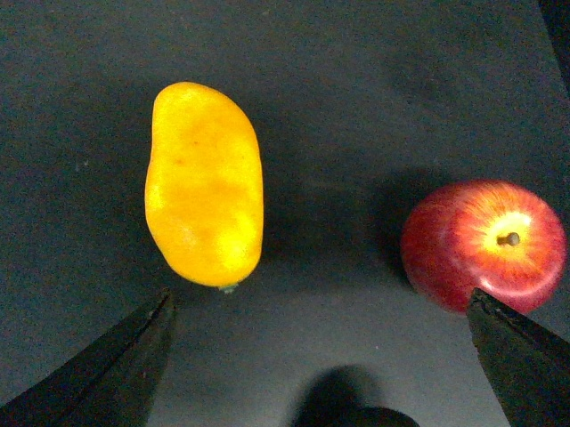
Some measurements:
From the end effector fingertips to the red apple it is 12 cm.
